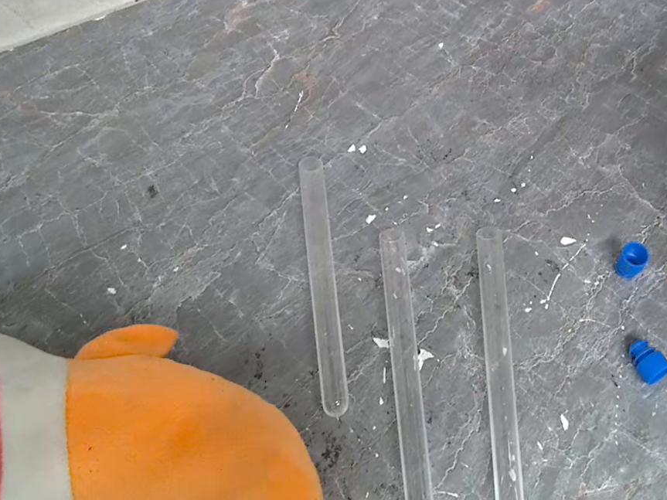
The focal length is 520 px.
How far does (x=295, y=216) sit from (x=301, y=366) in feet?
0.297

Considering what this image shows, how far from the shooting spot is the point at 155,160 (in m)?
0.376

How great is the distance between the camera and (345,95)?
0.377 meters

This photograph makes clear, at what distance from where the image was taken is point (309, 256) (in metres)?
0.318

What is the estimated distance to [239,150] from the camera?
370 millimetres

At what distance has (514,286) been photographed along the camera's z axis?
11.40 inches

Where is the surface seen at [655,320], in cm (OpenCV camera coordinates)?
(18.2, 3.7, 26.4)

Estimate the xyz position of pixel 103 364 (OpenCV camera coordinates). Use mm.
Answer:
(-94, 45, 247)

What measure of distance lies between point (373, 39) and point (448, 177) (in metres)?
0.133

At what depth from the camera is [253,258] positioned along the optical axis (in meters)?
0.330

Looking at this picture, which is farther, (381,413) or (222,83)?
(222,83)

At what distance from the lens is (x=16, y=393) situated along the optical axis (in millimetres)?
228

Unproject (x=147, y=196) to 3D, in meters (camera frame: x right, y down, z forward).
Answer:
(-0.113, -0.032, 0.364)

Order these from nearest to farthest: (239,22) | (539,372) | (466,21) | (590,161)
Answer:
(539,372) → (590,161) → (466,21) → (239,22)

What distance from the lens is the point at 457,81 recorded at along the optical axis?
36.7 cm

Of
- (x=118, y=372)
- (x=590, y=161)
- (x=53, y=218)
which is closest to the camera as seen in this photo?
(x=118, y=372)

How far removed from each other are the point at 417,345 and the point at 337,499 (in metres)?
0.082

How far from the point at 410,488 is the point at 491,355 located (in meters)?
0.076

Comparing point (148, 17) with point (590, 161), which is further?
point (148, 17)

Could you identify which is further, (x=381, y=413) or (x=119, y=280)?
(x=119, y=280)

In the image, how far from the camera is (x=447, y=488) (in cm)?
25.0

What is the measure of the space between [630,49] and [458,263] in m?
0.216

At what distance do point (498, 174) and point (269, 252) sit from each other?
0.152 metres
